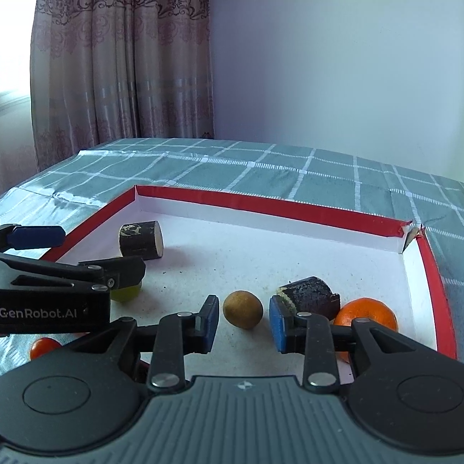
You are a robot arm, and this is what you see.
[request] Horizontally speaking, is the orange at (371, 308) between the brown round fruit at (242, 306) and the right edge of the image? Return JSON.
[reply] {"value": "yes"}
[request] If the gripper is at the image centre, which way, right or left, must it move in the image to reach the orange at (371, 308)? Return JSON.
[reply] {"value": "right"}
